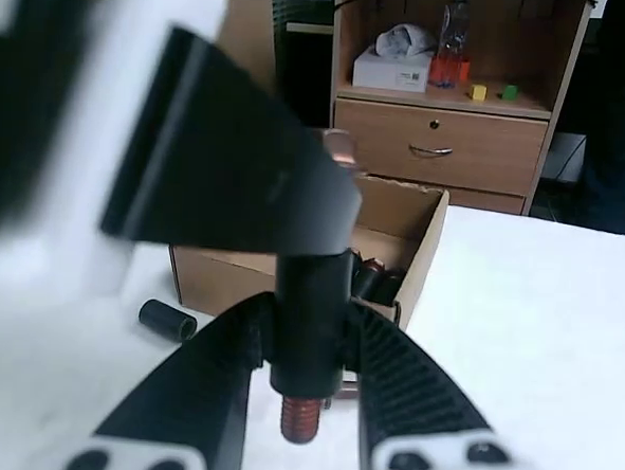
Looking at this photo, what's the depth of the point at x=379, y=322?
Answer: From the lens, the point at x=379, y=322 is about 120 mm away.
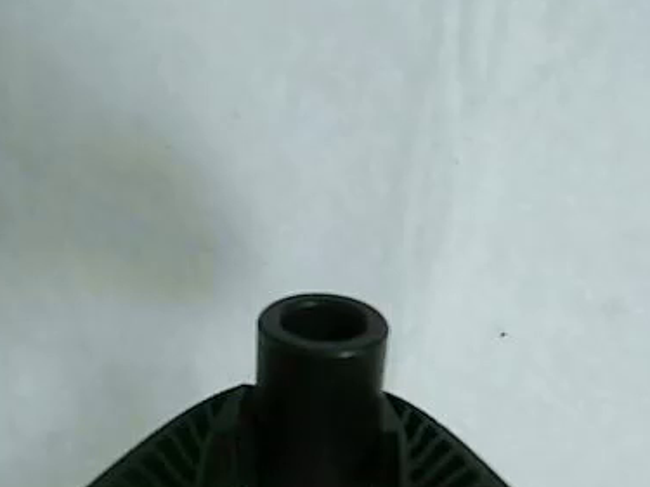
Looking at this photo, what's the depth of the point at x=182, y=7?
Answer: From the lens, the point at x=182, y=7 is about 151 mm away.
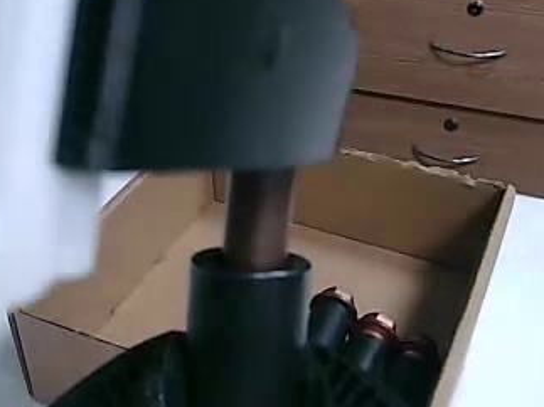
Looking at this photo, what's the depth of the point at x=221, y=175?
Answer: From the lens, the point at x=221, y=175 is about 404 mm away.
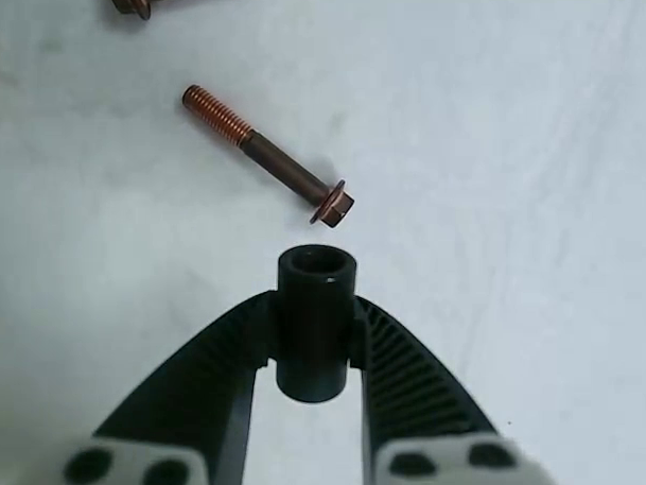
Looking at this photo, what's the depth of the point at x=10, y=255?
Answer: From the lens, the point at x=10, y=255 is about 194 mm away.
